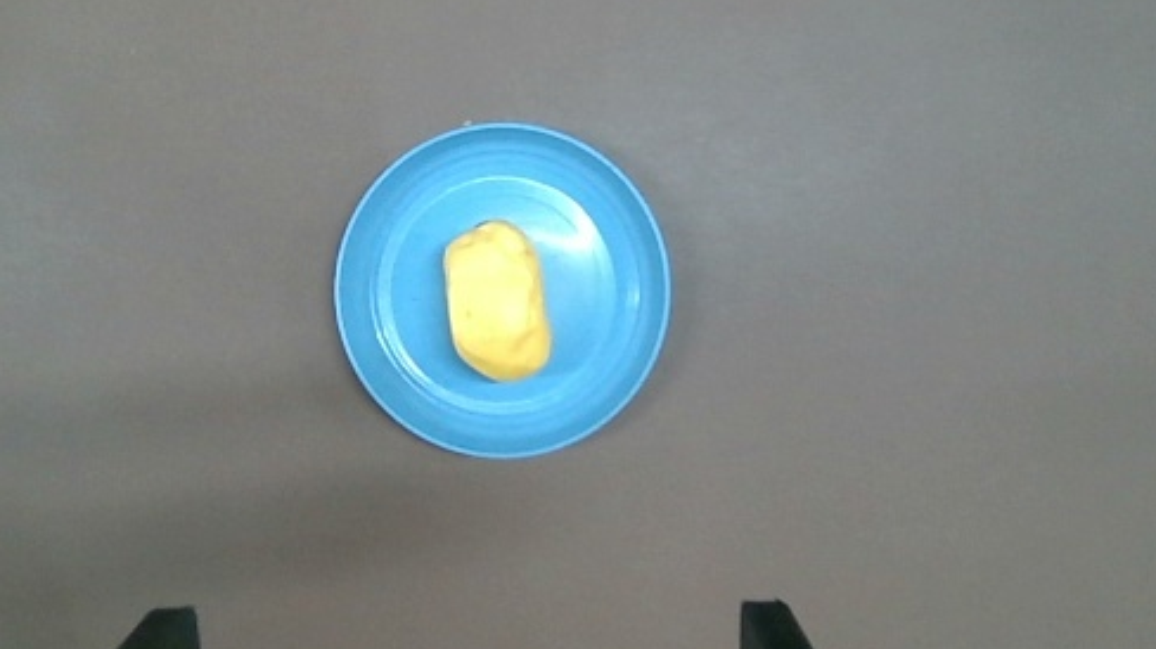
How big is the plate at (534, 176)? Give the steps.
Actual size: about 19.6 cm
Edge pixels: (385, 409), (621, 173)
Size in pixels = sqrt((621 - 385)^2 + (409 - 173)^2) = 334 px
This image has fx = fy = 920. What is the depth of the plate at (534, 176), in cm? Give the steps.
Depth = focal length * actual size / size in pixels = 920 * 19.6 / 334 = 54.0 cm
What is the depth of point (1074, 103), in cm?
55.7
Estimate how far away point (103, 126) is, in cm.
55.4
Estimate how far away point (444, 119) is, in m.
0.556
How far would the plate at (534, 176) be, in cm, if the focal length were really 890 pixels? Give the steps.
Depth = focal length * actual size / size in pixels = 890 * 19.6 / 334 = 52.2 cm
